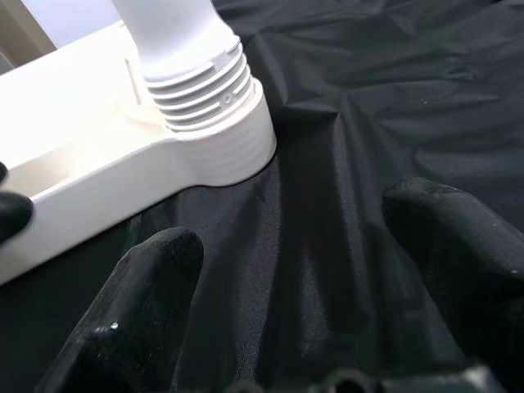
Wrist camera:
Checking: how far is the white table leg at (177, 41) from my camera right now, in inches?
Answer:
6.0 in
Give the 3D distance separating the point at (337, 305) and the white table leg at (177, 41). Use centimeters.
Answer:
13.6 cm
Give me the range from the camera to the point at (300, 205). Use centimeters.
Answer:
17.5 cm
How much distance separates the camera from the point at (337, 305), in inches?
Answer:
5.2 in
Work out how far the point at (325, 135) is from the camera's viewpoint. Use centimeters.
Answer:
20.1 cm
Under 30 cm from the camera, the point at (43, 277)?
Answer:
Yes
